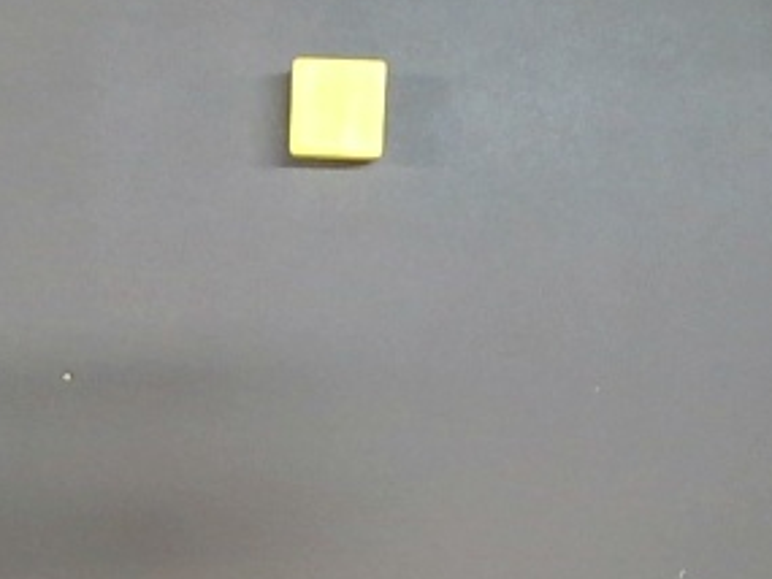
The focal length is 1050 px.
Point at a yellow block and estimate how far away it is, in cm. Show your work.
Location: (339, 109)
Edges: (335, 164), (339, 59)
Apparent size = √((339 - 335)² + (164 - 59)²) = 105 px
Physical size ≈ 5.4 cm
Depth = focal length × physical size / apparent size = 1050 × 5.4 / 105 = 54.0 cm
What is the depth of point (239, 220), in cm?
60.3
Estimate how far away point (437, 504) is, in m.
0.63
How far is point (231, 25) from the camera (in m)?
0.58
